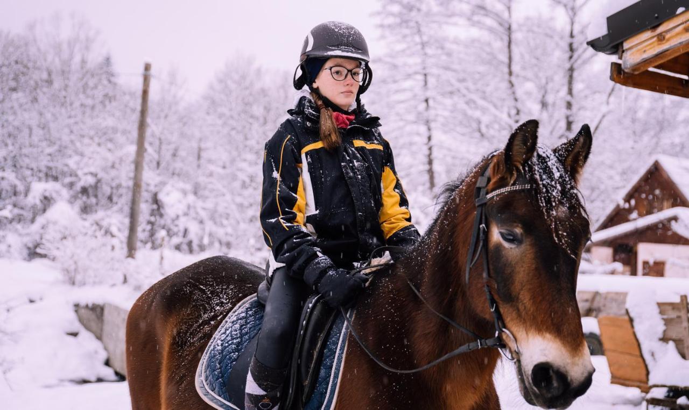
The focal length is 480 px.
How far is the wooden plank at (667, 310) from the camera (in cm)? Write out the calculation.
Endpoints: (658, 308), (680, 308)
Actual span ≈ 25.2 cm
Span in pixels = 680 − 658 = 22 px
Distance = focal length × actual span / span in pixels = 480 × 25.2 / 22 = 549.8 cm
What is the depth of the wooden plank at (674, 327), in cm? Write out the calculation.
Endpoints: (663, 332), (686, 332)
Actual span ≈ 25.8 cm
Span in pixels = 686 − 663 = 23 px
Distance = focal length × actual span / span in pixels = 480 × 25.8 / 23 = 538.4 cm
